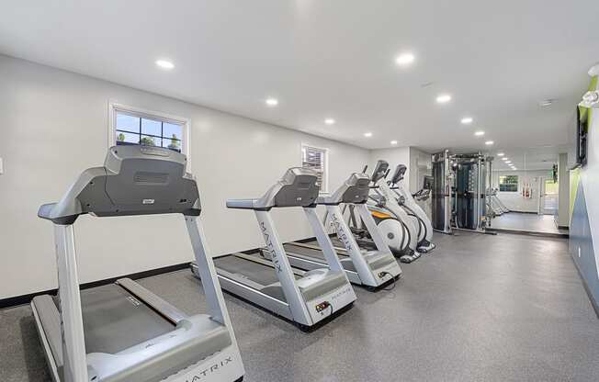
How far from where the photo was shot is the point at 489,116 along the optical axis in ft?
14.9

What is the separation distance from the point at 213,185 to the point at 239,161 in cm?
66

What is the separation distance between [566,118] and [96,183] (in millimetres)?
6628

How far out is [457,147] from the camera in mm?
7664

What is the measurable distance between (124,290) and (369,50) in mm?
3382

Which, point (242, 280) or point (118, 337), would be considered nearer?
point (118, 337)

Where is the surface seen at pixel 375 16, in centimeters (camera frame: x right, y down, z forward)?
(56, -128, 198)

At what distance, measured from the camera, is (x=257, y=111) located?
4434 mm

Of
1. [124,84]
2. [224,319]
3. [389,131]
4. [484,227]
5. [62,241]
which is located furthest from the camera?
[484,227]

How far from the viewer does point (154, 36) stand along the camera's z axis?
2271mm

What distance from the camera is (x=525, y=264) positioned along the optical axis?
431 centimetres

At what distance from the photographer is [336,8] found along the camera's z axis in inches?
74.7

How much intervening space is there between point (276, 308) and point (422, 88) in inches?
121

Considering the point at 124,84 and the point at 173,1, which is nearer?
the point at 173,1

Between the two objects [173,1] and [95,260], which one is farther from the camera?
[95,260]

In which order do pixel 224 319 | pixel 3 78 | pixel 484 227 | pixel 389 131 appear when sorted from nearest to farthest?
1. pixel 224 319
2. pixel 3 78
3. pixel 389 131
4. pixel 484 227

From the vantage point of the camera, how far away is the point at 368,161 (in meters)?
8.23

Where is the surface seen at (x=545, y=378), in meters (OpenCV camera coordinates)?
(1.55, 1.18, 1.70)

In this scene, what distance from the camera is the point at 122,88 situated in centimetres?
338

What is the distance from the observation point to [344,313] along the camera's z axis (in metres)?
2.61

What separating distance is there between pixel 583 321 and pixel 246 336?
9.91 feet

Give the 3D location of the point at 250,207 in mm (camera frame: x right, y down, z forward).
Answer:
(-447, 155, 2451)

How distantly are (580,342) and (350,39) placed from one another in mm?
3055
